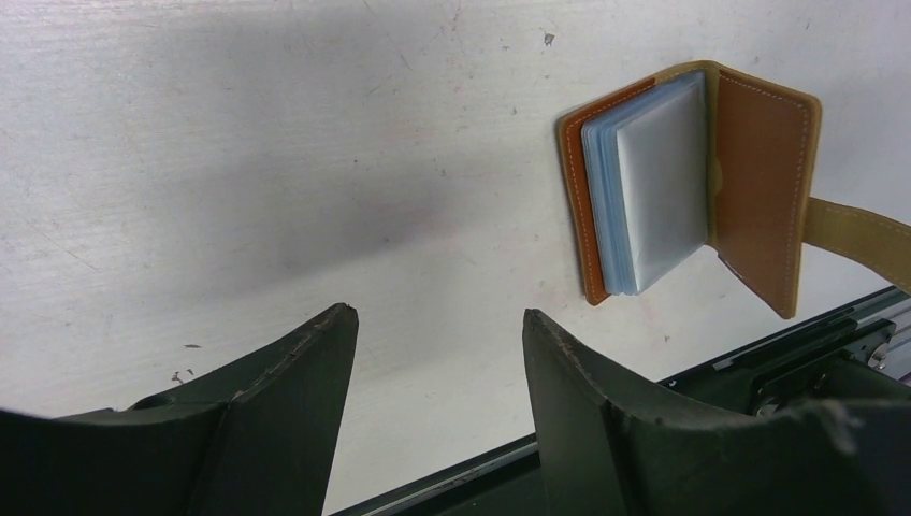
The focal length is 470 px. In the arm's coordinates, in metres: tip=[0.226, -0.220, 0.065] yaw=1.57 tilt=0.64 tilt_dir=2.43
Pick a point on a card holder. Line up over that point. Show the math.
Card holder: pixel (764, 117)
Going straight down, the gripper lands at: (383, 253)
Offset right in the picture ≈ 0.143 m
Offset up in the picture ≈ 0.055 m
Picture right, in the arm's axes = (cos(yaw), sin(yaw)) = (cos(1.57), sin(1.57)) = (0.001, 1.000)
Picture up, in the arm's axes = (-sin(yaw), cos(yaw)) = (-1.000, 0.001)
Move = offset right × picture right + offset up × picture up = 0.143 × (0.001, 1.000) + 0.055 × (-1.000, 0.001) = (-0.055, 0.143) m
Target = tip + move = (0.226, -0.220) + (-0.055, 0.143) = (0.171, -0.077) m
Distance to move = √((-0.055)² + 0.143²) = 0.153 m
Lined up to begin with (within 0.02 m)? 0.153 ≥ 0.02, so no
